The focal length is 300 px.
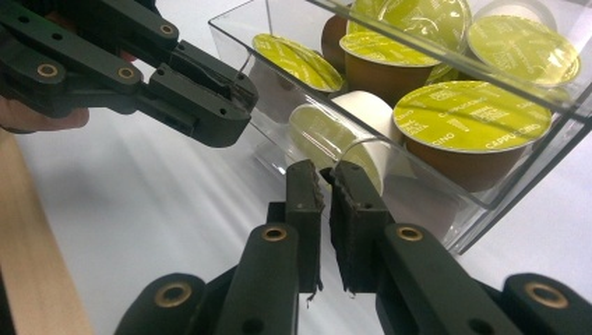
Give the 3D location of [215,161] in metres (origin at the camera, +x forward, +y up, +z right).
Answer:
(0.232, 0.005, -0.061)

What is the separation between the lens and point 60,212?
214mm

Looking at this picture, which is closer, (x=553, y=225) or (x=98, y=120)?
(x=553, y=225)

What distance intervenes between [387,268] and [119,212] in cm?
20.4

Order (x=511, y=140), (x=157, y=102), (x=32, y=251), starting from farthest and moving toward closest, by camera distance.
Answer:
(x=32, y=251) > (x=157, y=102) > (x=511, y=140)

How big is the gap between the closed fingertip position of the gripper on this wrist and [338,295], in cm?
8.4

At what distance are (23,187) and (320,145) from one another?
260 mm

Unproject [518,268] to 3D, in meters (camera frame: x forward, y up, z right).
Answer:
(0.167, -0.056, 0.125)

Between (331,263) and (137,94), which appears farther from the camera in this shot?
(331,263)

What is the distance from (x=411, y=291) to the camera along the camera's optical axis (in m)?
0.06

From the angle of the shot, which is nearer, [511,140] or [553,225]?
[511,140]

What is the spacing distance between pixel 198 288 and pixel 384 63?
0.375 feet

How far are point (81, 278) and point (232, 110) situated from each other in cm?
15.2

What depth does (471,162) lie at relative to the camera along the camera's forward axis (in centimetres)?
9.2

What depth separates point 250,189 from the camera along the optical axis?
0.21 metres

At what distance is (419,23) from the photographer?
15.6 centimetres

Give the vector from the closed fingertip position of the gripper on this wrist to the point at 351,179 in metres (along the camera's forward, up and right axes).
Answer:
(-0.028, 0.005, 0.007)

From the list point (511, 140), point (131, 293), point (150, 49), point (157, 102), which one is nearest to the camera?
point (511, 140)

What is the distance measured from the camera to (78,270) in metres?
0.19

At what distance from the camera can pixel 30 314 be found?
176mm

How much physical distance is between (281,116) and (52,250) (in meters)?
0.19

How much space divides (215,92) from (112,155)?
0.16 metres

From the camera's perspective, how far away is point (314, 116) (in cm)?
10.9

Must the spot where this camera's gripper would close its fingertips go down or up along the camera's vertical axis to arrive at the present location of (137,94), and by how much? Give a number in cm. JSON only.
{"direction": "up", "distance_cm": 3.5}

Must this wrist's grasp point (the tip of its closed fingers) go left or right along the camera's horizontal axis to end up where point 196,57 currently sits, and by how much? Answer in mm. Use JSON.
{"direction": "left", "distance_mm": 54}

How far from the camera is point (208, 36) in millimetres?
340

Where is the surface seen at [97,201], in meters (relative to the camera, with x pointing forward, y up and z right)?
(0.218, -0.024, -0.143)
